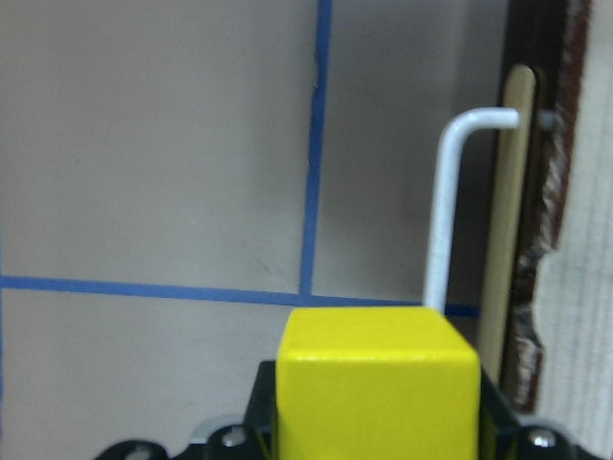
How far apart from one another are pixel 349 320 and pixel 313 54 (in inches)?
10.25

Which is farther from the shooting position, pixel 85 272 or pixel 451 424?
pixel 85 272

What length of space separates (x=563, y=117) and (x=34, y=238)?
360 millimetres

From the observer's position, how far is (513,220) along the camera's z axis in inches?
8.84

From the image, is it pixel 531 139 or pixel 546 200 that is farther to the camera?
pixel 531 139

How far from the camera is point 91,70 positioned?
0.367m

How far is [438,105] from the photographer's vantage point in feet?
1.215

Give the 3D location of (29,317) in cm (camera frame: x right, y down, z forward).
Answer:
(-21.0, 6.6, 38.9)

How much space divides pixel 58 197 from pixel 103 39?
0.119m

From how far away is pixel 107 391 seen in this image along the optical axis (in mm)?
397

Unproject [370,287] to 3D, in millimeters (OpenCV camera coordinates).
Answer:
(49, 44, 387)

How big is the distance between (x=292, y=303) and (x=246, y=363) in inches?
2.30

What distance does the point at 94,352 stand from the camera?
0.393 m

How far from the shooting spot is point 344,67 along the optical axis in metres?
0.367

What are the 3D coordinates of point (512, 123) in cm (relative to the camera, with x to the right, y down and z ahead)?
(9.1, -4.7, 22.1)

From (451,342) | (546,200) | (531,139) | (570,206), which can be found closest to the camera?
(451,342)

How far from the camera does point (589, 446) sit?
0.274 metres

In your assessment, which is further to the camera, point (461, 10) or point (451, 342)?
point (461, 10)

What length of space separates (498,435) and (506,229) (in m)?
0.132

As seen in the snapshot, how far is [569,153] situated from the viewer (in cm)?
18.8

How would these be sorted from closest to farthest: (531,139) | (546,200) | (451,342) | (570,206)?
1. (451,342)
2. (546,200)
3. (531,139)
4. (570,206)

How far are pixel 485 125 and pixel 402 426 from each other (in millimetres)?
144

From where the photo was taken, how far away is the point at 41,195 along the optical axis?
1.242 feet
